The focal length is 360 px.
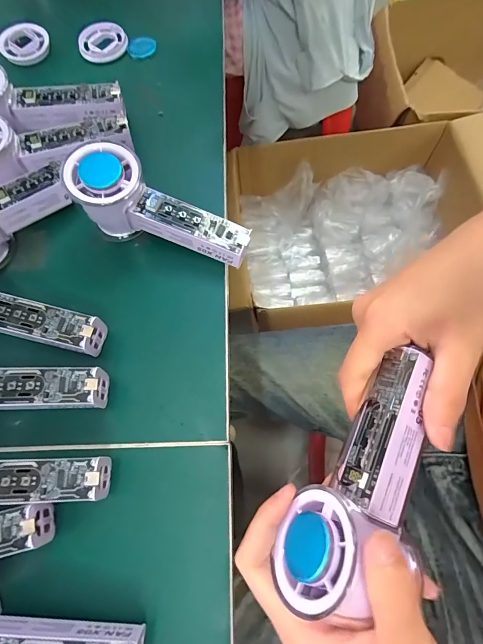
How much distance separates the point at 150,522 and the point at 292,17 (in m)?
0.789

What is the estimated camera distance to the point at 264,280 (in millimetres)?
925

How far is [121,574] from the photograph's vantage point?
23.7 cm

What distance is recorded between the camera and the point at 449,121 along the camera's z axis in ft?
2.749

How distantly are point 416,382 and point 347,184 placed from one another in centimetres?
80.1

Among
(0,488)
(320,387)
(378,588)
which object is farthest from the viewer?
(320,387)

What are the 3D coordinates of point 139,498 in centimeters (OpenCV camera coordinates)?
(-7.1, 12.3, 25.3)

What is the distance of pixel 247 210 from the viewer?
0.998 metres

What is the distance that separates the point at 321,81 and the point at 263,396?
0.662m

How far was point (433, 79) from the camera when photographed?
117.4 centimetres

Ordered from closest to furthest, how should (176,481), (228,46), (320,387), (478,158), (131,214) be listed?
1. (176,481)
2. (131,214)
3. (320,387)
4. (228,46)
5. (478,158)

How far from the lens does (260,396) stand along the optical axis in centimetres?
50.7

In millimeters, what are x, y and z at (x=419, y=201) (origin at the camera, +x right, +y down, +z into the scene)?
(425, -288, 869)

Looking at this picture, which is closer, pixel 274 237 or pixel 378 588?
pixel 378 588

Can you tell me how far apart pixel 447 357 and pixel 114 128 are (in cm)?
32.2

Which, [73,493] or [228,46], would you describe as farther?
[228,46]

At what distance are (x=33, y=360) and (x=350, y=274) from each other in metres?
0.773

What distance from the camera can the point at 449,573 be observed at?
1.179 feet

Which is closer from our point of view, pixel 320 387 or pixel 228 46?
pixel 320 387

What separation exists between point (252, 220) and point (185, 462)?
2.627ft

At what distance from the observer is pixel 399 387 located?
21.0 centimetres

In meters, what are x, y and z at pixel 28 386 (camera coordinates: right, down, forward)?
(-0.143, 0.043, 0.244)

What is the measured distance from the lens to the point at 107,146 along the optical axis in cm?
27.8
